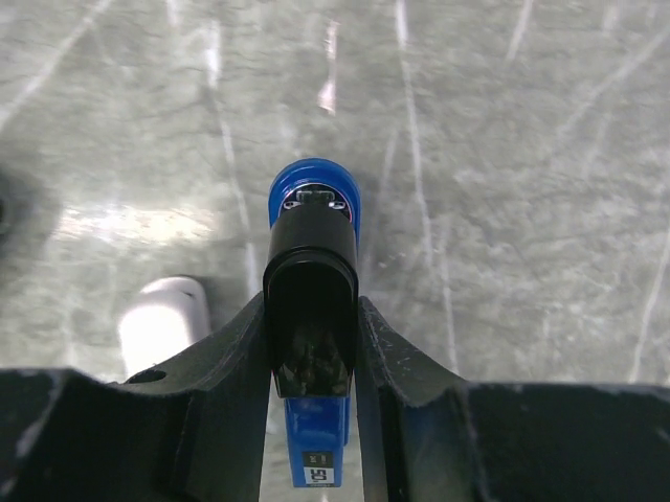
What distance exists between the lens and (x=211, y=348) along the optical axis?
3.63 inches

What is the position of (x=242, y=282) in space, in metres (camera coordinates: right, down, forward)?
(-0.047, 0.015, 0.212)

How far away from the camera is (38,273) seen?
0.193 m

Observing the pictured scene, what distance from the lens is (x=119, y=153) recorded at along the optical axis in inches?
7.70

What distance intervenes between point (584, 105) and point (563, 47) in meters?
0.036

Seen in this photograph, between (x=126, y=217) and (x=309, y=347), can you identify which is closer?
(x=309, y=347)

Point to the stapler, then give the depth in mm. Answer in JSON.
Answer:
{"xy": [312, 246], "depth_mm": 120}

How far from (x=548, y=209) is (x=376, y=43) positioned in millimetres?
139

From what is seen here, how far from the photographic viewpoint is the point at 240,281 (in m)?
0.212

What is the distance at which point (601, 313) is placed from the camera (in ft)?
0.850

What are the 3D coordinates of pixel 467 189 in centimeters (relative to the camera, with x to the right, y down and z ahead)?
(7.6, -3.6, 23.3)

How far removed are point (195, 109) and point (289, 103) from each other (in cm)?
4.7

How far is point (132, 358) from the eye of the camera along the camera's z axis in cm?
16.0

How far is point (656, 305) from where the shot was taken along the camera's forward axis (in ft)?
0.878

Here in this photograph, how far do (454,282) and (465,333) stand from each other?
0.102 feet

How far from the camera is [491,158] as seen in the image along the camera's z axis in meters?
0.235

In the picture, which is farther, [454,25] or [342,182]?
[454,25]
